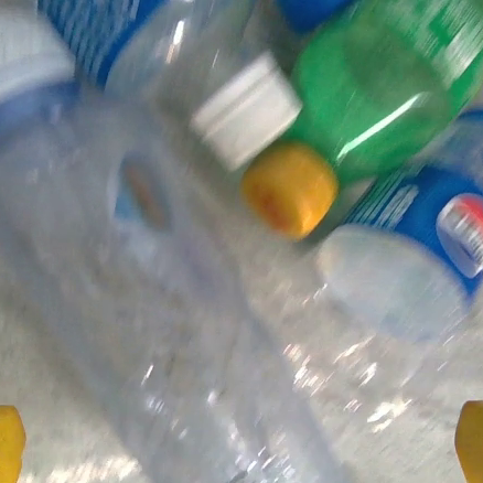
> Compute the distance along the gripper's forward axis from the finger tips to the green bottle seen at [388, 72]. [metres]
0.085
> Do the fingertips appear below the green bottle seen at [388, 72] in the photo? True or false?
True.
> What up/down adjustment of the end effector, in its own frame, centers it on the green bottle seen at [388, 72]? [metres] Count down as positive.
-0.068
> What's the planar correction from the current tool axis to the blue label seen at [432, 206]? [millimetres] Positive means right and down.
+67, -26
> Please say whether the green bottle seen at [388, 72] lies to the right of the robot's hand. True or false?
True.
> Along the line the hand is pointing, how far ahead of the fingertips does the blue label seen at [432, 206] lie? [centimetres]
7.4
